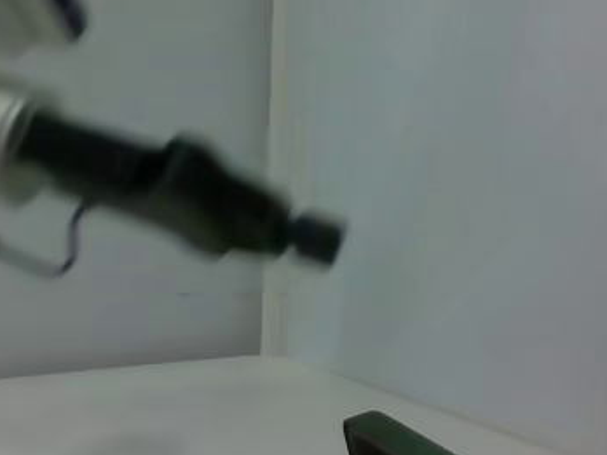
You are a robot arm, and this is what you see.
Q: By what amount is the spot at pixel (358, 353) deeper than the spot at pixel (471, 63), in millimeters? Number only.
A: 128
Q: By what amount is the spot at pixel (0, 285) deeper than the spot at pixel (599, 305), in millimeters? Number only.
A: 175
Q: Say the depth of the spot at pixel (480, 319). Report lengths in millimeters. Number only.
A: 736
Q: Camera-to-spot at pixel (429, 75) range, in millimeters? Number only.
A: 765
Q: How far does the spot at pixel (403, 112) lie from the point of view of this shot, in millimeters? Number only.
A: 791
